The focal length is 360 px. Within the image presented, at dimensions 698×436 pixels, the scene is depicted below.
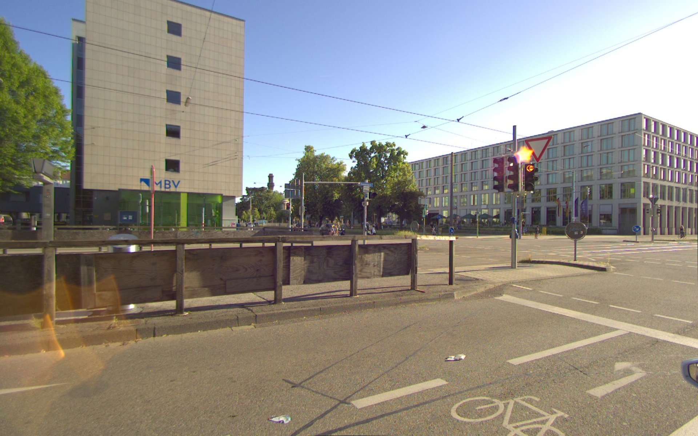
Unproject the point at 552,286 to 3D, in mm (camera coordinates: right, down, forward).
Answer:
(4584, 1455, 8190)

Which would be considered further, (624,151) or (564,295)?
(624,151)

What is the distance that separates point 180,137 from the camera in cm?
3608

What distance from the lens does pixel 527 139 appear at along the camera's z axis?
11098 millimetres

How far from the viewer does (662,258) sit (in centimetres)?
1457

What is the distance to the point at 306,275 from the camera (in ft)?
19.9

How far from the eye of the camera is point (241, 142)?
39.2m

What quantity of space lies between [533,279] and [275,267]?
679 cm

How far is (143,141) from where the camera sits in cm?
3448

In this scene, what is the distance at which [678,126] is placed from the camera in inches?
3148

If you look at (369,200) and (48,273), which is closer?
(48,273)

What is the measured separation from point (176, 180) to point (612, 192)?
80.4 metres

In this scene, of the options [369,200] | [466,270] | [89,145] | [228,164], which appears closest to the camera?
[466,270]

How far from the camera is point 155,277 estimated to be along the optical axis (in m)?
4.91

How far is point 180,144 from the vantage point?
118 feet

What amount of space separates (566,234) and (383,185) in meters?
48.1

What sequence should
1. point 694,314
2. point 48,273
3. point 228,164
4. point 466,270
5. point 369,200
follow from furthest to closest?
1. point 369,200
2. point 228,164
3. point 466,270
4. point 694,314
5. point 48,273

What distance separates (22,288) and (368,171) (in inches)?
2489

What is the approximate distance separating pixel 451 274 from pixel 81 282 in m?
7.98

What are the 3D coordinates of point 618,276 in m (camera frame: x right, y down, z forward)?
(7.36, 1.49, 9.89)

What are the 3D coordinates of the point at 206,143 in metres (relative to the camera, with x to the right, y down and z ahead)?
(-15.12, -7.75, 37.35)

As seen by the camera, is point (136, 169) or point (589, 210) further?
point (589, 210)

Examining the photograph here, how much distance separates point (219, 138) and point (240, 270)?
35.9 meters
